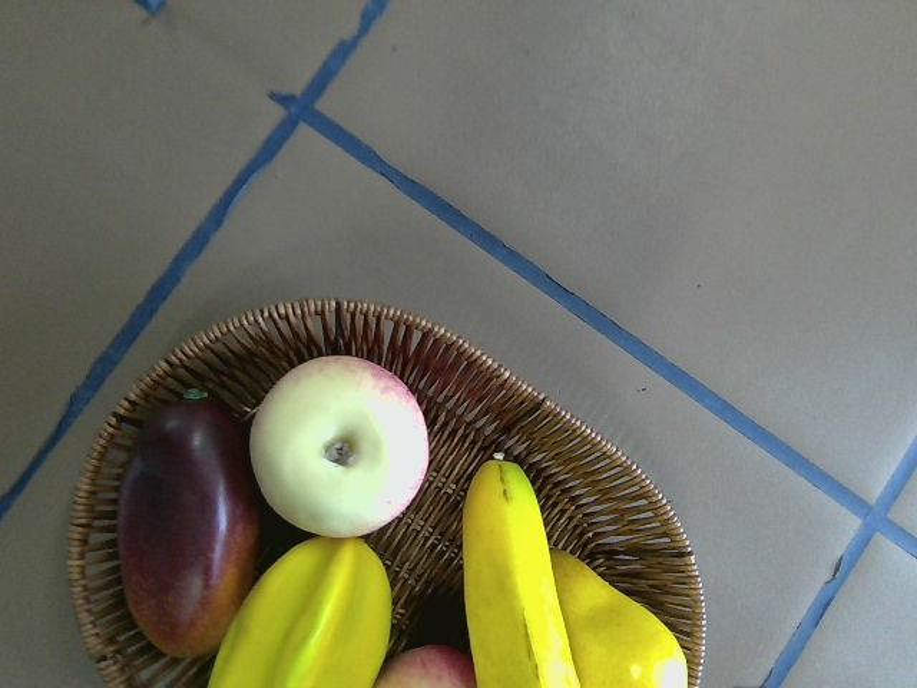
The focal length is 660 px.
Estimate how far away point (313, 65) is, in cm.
35.7
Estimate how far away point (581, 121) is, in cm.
37.2
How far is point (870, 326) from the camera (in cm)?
38.7
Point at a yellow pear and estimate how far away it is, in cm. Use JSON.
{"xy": [622, 648], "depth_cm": 29.3}
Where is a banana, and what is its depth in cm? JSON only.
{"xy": [520, 645], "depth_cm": 27.5}
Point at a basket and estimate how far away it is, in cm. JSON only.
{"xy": [609, 516], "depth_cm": 35.0}
